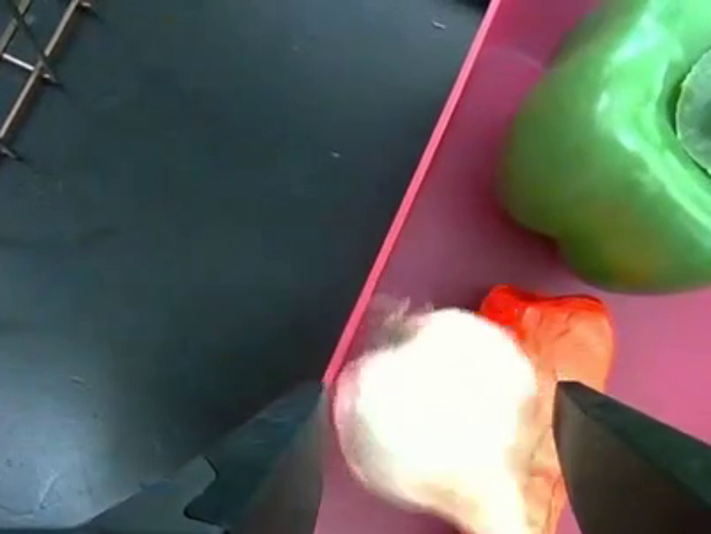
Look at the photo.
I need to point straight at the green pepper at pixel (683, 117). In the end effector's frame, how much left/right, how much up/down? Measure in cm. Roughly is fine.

right 5 centimeters and up 5 centimeters

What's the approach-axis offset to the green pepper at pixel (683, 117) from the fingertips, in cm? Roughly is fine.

4 centimeters

